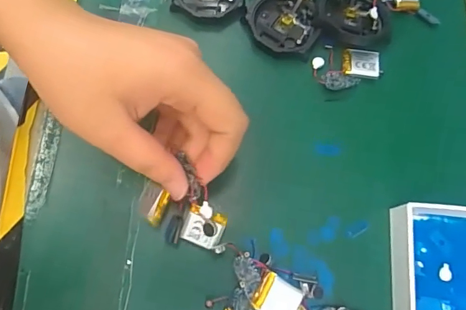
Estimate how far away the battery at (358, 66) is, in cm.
27.9
